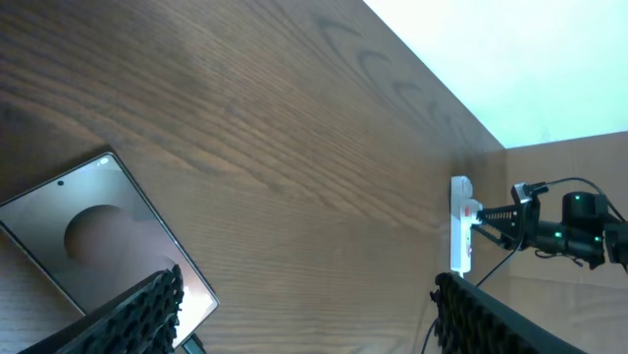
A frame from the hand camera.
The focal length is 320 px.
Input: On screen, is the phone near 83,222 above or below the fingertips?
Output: above
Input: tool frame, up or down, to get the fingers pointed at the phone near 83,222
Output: down
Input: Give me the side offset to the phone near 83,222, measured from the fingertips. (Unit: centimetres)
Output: left by 16.5 cm
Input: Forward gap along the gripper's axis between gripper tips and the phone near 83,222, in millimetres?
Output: 116 mm
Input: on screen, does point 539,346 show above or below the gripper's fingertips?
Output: below
